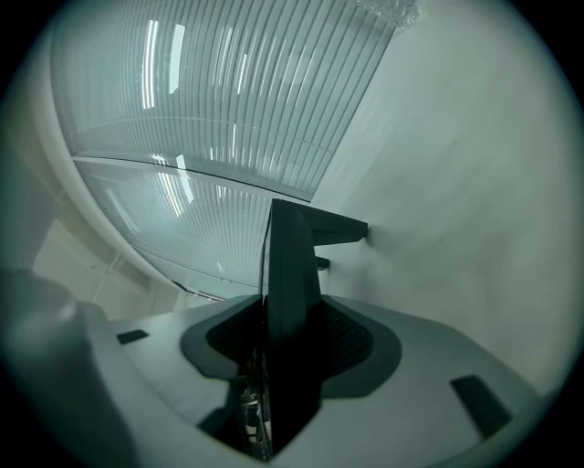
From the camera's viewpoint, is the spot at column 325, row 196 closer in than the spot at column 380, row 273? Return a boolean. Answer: False
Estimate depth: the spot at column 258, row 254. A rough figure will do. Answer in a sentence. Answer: I'd estimate 75 cm.
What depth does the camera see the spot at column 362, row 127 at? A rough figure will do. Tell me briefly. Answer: About 21 cm from the camera.
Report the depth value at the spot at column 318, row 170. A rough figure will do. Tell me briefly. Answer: Approximately 38 cm.
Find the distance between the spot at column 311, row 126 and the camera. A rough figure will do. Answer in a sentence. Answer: The depth is 29 cm.
